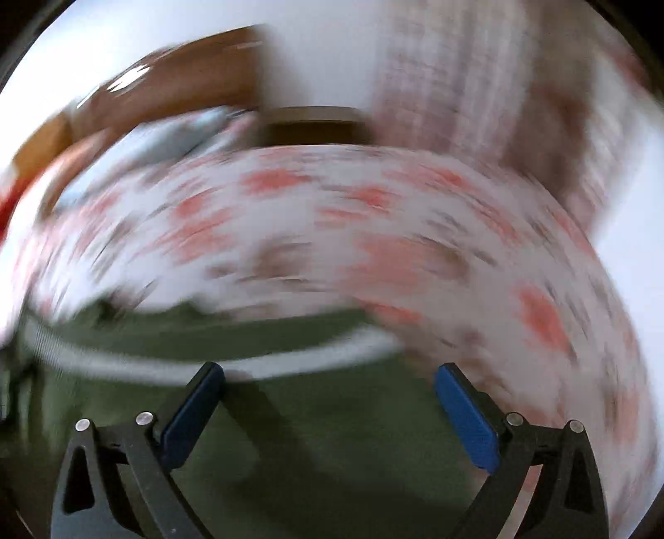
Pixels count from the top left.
[request] Give the depth of the spot at pixel [286, 81] relative to the camera. In meters, please. Tell me briefly.
[reply] Close to 1.116 m.
[request] Tell me the distance from the camera to the spot at pixel [122, 276]. In meters, please. Tell me briefly.
[reply] Looks like 0.186 m.
[request] Which one is deeper in the image, the spot at pixel [301, 337] or the spot at pixel [203, 264]? Answer in a sentence.
[reply] The spot at pixel [203, 264] is further away.
